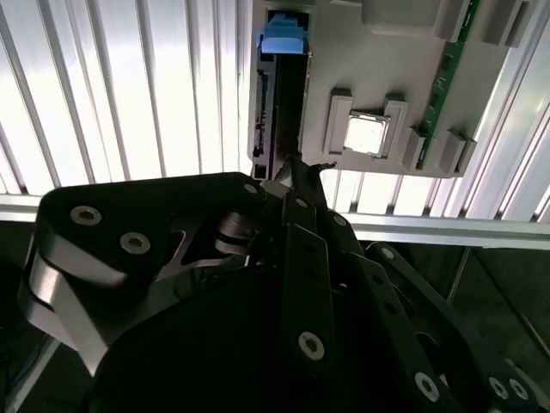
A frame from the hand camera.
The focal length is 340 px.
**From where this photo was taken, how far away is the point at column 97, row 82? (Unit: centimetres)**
29.8

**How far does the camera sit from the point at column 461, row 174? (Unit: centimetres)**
30.4

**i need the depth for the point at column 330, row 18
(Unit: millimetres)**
261

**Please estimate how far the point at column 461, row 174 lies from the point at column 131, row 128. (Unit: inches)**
12.2

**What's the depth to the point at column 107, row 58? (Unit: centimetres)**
28.7

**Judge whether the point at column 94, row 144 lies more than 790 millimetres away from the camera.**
No.

